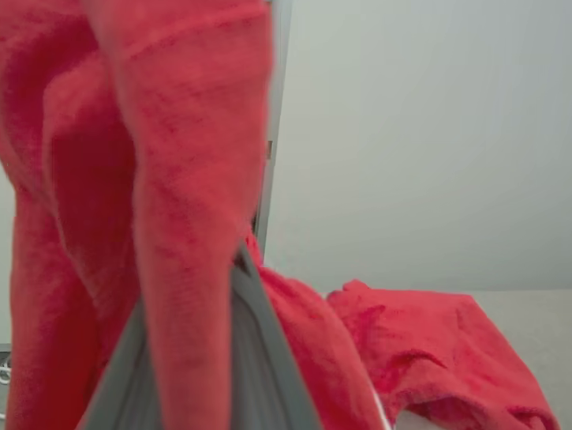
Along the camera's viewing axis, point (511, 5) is 73.5 centimeters out.
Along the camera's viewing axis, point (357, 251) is 87.2 centimeters out.
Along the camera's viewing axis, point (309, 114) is 71.3 centimeters out.
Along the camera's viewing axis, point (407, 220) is 87.2 centimeters out.
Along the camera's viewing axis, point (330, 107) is 72.0 centimeters out.
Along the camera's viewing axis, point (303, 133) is 72.5 centimeters out.
